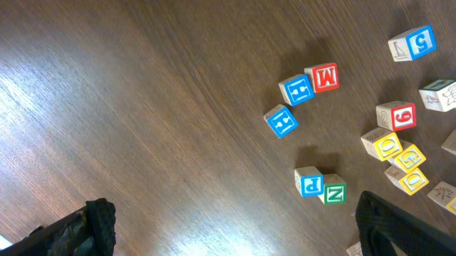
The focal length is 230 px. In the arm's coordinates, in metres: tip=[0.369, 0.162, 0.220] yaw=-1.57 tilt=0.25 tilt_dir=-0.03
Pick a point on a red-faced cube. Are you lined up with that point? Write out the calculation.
Red-faced cube: at (396, 113)
Where the gripper would land: (226, 118)
Error right in the image ≈ 0.213 m
Error up in the image ≈ 0.013 m
Image right, in the arm's axes = (cos(yaw), sin(yaw)) = (cos(-1.57), sin(-1.57)) = (0.001, -1.000)
Image up, in the arm's axes = (-sin(yaw), cos(yaw)) = (1.000, 0.001)
Move = error right · image right + error up · image up = 0.213 · (0.001, -1.000) + 0.013 · (1.000, 0.001) = (0.013, -0.213) m
New position = tip + move = (0.369, 0.162) + (0.013, -0.213) = (0.382, -0.051) m
Length of the move = √(0.013² + (-0.213)²) = 0.213 m
Lined up (within 0.02 m)? 0.213 ≥ 0.02, so no
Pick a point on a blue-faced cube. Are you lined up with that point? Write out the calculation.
Blue-faced cube: at (282, 121)
Where the gripper would land: (226, 118)
Error right in the image ≈ 0.070 m
Error up in the image ≈ 0.001 m
Image right, in the arm's axes = (cos(yaw), sin(yaw)) = (cos(-1.57), sin(-1.57)) = (0.001, -1.000)
Image up, in the arm's axes = (-sin(yaw), cos(yaw)) = (1.000, 0.001)
Move = error right · image right + error up · image up = 0.070 · (0.001, -1.000) + 0.001 · (1.000, 0.001) = (0.001, -0.070) m
New position = tip + move = (0.369, 0.162) + (0.001, -0.070) = (0.370, 0.092) m
Length of the move = √(0.001² + (-0.070)²) = 0.070 m
Lined up (within 0.02 m)? 0.070 ≥ 0.02, so no
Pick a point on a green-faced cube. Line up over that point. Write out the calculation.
Green-faced cube: at (333, 196)
Where the gripper would land: (226, 118)
Error right in the image ≈ 0.146 m
Error up in the image ≈ -0.102 m
Image right, in the arm's axes = (cos(yaw), sin(yaw)) = (cos(-1.57), sin(-1.57)) = (0.001, -1.000)
Image up, in the arm's axes = (-sin(yaw), cos(yaw)) = (1.000, 0.001)
Move = error right · image right + error up · image up = 0.146 · (0.001, -1.000) + (-0.102) · (1.000, 0.001) = (-0.102, -0.146) m
New position = tip + move = (0.369, 0.162) + (-0.102, -0.146) = (0.267, 0.016) m
Length of the move = √((-0.102)² + (-0.146)²) = 0.178 m
Already lined up (within 0.02 m)? 0.178 ≥ 0.02, so no
